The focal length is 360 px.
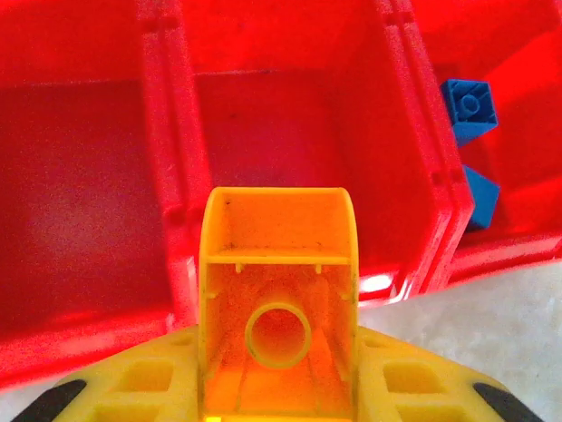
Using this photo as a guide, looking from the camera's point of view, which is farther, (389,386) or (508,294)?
(508,294)

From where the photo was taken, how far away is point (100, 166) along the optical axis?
0.213 metres

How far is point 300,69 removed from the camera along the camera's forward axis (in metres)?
0.257

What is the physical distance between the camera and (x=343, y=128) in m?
0.242

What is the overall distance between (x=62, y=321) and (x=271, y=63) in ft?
0.672

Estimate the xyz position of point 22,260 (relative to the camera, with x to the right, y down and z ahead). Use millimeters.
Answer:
(-143, 27, 192)

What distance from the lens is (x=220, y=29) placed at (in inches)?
8.01

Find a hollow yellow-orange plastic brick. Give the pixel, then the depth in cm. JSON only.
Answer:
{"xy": [278, 294], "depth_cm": 8.0}

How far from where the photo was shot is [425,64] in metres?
0.185

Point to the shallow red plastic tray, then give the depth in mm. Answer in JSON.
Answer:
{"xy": [173, 184], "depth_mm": 143}

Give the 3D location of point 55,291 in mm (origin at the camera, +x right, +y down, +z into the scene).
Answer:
(-124, 45, 192)

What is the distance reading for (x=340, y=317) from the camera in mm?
76

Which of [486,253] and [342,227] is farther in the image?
[486,253]

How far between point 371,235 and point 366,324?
57mm

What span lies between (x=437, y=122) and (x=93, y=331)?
0.621ft

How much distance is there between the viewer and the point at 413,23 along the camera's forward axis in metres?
0.189

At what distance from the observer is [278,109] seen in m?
0.248

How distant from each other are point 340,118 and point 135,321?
17.7 cm
